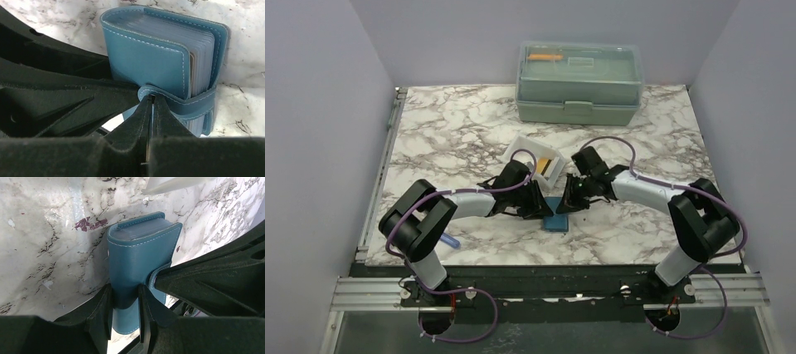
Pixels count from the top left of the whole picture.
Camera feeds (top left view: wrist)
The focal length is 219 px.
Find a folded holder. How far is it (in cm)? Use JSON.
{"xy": [151, 58], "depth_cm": 12.5}
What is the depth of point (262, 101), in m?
0.138
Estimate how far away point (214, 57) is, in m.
0.128
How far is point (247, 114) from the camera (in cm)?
15.1
